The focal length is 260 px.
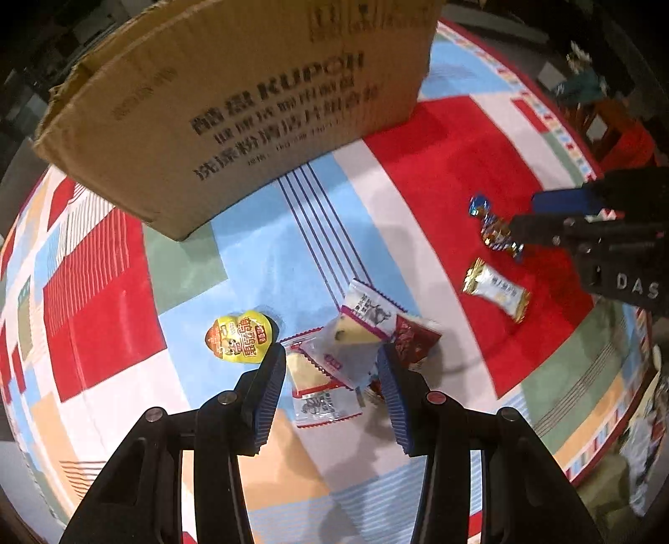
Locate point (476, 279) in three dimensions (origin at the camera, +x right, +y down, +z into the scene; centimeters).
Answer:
(10.3, -0.4, 16.1)

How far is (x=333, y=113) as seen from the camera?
5.71 inches

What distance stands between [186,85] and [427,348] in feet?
0.64

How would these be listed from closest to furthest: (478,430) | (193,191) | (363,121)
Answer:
1. (478,430)
2. (193,191)
3. (363,121)

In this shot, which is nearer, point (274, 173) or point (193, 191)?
point (193, 191)

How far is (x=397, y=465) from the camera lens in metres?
0.15

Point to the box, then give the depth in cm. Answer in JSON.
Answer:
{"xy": [234, 109], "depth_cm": 10.3}

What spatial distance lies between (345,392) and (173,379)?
134 millimetres

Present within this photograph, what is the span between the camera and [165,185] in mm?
121

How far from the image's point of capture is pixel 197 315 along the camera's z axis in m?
0.17

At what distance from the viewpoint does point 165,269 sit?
0.595 ft

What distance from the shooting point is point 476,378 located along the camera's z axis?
156 mm

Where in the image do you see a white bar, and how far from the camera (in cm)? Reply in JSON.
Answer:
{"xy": [498, 291], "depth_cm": 15.6}

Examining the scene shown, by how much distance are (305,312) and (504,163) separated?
0.746ft

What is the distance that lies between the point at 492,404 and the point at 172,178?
0.869ft

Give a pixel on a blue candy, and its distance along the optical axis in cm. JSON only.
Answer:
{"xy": [496, 228], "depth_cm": 16.1}

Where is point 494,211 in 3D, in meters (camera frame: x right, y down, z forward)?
(0.135, -0.060, 0.177)

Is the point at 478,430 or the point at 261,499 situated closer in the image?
the point at 478,430

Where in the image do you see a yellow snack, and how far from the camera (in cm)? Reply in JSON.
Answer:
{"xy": [241, 337], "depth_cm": 15.3}

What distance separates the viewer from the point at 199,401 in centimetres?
16.2

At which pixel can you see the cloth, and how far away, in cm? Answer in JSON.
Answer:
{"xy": [259, 260], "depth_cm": 17.8}

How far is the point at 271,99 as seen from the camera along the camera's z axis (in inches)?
4.33
